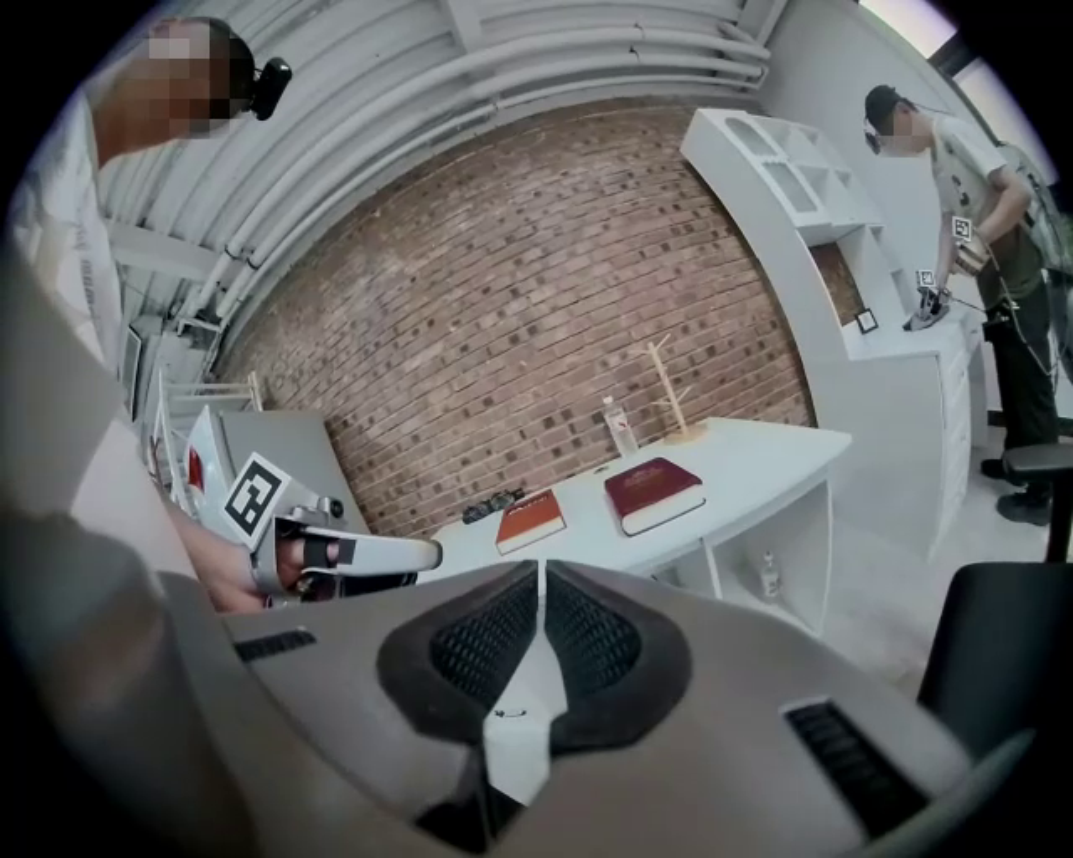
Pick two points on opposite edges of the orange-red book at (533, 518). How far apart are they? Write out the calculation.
Actual span ≈ 17.7 cm
Edges: (496, 535), (561, 507)
Span in pixels = √((561 - 496)² + (535 - 507)²) = 71 px
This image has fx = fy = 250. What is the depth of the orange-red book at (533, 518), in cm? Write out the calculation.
Depth = focal length × actual span / span in pixels = 250 × 17.7 / 71 = 62.3 cm
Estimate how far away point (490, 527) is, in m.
0.809
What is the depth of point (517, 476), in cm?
100.2
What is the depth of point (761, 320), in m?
0.825
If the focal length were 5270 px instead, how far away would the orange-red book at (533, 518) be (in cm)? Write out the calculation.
Depth = focal length × actual span / span in pixels = 5270 × 17.7 / 71 = 1313.8 cm
